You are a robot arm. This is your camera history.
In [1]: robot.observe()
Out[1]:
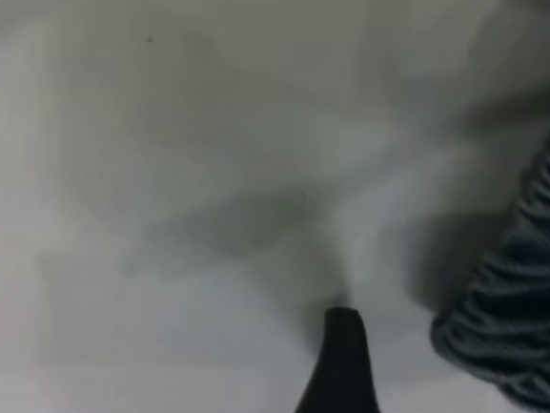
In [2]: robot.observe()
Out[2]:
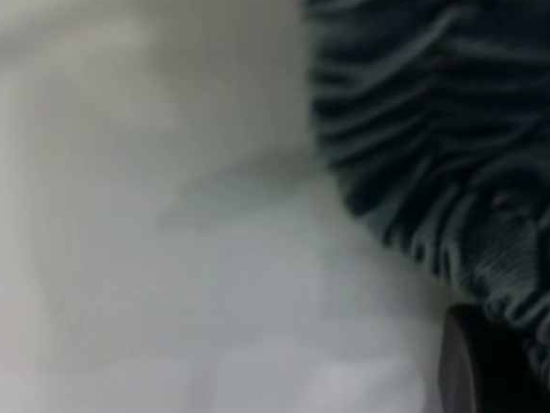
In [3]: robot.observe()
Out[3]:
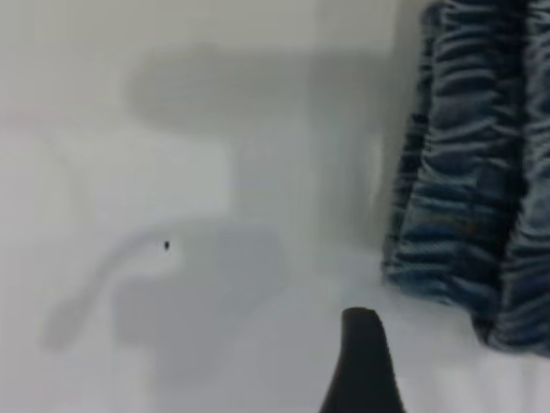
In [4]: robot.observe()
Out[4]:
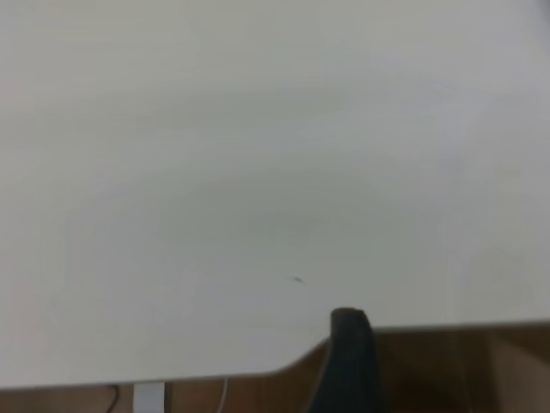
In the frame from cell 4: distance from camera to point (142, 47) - 0.47 metres
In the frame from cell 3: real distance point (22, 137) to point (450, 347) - 0.16 metres
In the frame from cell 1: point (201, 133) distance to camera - 0.11 metres
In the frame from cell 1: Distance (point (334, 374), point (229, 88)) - 0.05 metres
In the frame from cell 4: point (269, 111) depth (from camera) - 0.44 metres
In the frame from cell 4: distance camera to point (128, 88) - 0.45 metres
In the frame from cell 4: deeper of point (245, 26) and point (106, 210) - point (245, 26)
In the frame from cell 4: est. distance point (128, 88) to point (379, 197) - 0.21 metres
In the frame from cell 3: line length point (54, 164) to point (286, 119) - 0.08 metres
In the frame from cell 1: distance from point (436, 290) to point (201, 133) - 0.06 metres
